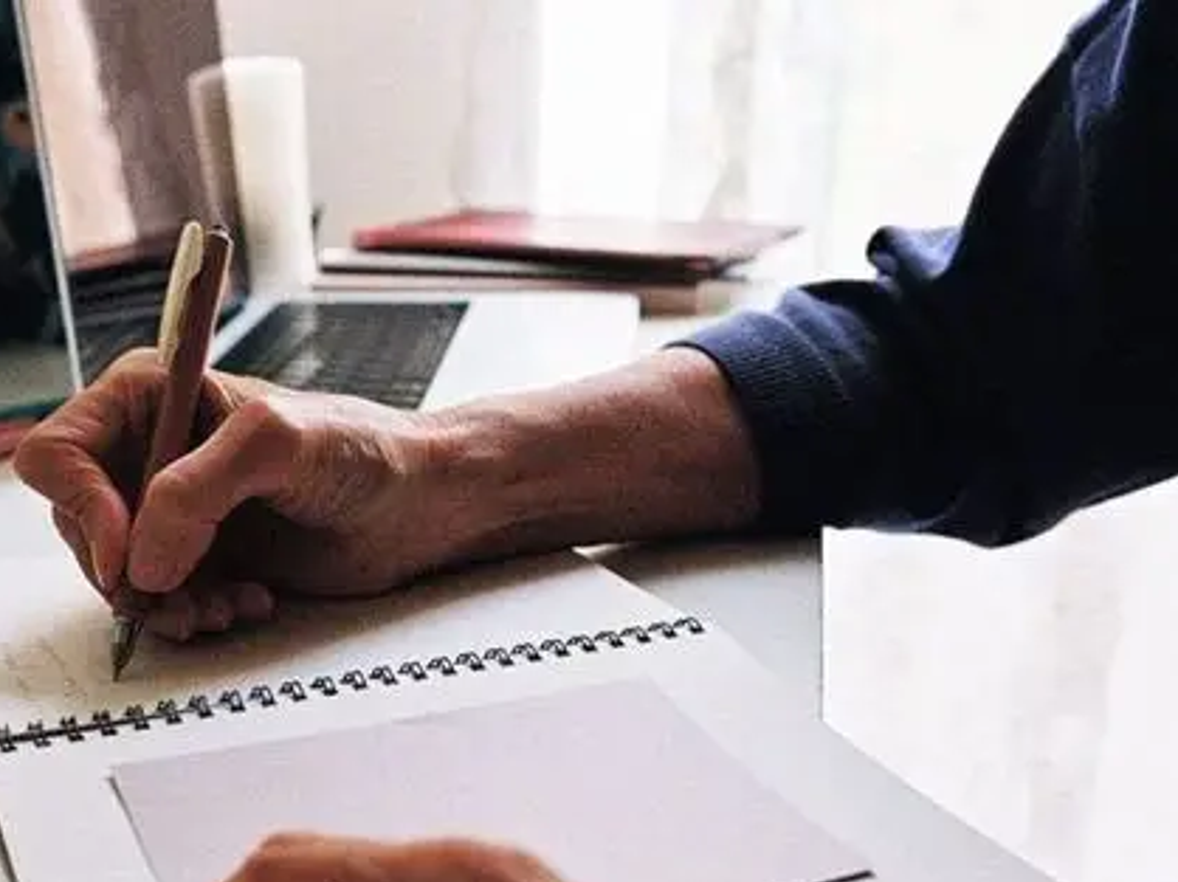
### How far does the spiral notebook seen at column 424, row 756 lie from the point of view of this shot, in inches?
21.7 in

### More than 68 in between the camera and the stacked book seen at column 559, row 257? Reply YES or NO.
NO

### Find the depth of the wooden pen seen at column 178, row 395. Give it in inches.
25.9 in

